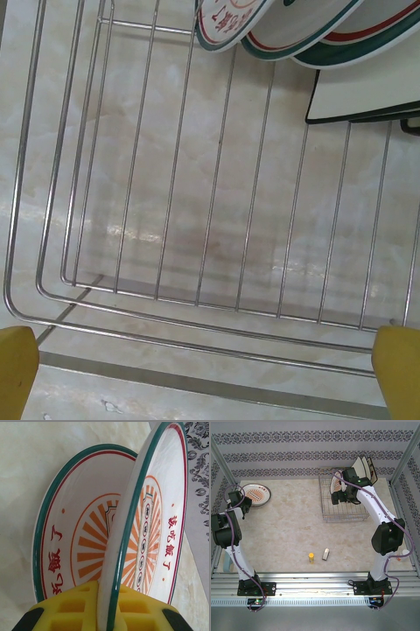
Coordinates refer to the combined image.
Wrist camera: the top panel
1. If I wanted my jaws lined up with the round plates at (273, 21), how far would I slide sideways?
Best guess: 4.5cm right.
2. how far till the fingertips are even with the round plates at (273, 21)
I'd say 18.1cm.
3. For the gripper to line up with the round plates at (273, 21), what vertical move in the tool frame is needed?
8.8cm up.
